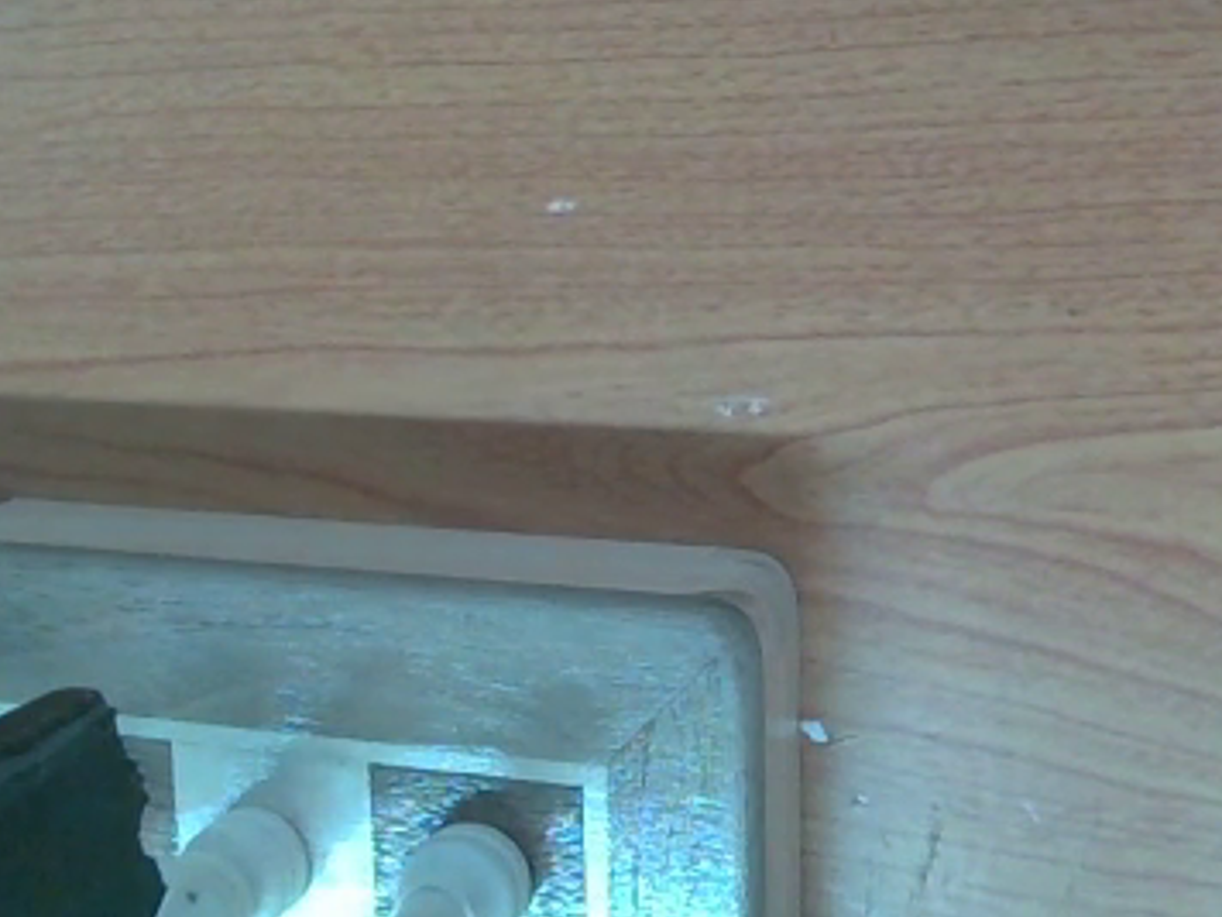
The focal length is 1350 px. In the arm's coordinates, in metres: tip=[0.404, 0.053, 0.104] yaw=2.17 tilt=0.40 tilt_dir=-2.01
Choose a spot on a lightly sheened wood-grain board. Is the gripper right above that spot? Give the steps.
Lightly sheened wood-grain board: at (1100, 77)
Spot straight below the gripper: (938, 497)
Offset right in the picture ≈ 0.020 m
Offset up in the picture ≈ 0.056 m
Picture right, in the arm's axes = (cos(yaw), sin(yaw)) = (cos(2.17), sin(2.17)) = (-0.564, 0.826)
Picture up, in the arm's axes = (-sin(yaw), cos(yaw)) = (-0.826, -0.564)
Move = offset right × picture right + offset up × picture up = 0.020 × (-0.564, 0.826) + 0.056 × (-0.826, -0.564) = (-0.058, -0.015) m
New position = tip + move = (0.404, 0.053) + (-0.058, -0.015) = (0.346, 0.038) m
Length of the move = √((-0.058)² + (-0.015)²) = 0.060 m
Lined up (within 0.02 m)? 0.060 ≥ 0.02, so no
